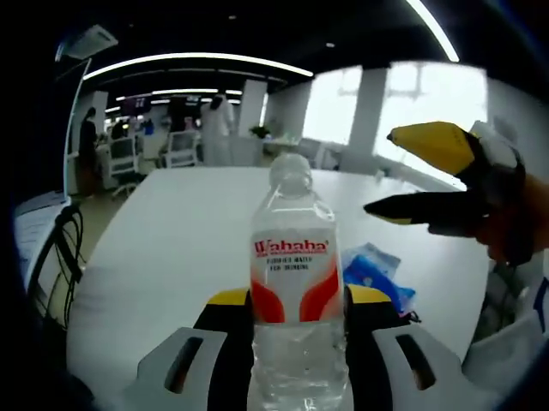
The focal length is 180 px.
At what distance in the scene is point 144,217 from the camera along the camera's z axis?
378 millimetres

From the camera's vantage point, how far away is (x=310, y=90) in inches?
155.08

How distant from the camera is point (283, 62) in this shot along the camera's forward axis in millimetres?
3484

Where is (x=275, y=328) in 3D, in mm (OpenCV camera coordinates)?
(-7, 56, 73)

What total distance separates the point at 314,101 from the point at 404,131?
15.287 ft

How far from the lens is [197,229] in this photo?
1.276 ft

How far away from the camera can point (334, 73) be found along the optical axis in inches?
125.63

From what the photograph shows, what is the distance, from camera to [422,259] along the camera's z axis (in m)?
0.411

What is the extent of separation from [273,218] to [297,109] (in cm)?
517.7

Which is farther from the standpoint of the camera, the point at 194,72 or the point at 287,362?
the point at 194,72

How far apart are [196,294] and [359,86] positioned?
3.802 m

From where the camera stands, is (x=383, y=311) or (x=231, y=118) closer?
(x=383, y=311)

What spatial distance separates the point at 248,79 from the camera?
438.2 cm

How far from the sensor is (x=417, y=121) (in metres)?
1.929

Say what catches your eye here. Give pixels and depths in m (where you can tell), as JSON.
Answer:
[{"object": "white table", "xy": [171, 248], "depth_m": 0.311}, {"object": "upright water bottle", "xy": [293, 283]}]

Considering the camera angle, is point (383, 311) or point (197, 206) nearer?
point (383, 311)

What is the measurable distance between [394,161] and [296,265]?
2861 mm

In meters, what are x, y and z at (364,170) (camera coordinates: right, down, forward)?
(1.225, -0.670, 2.818)
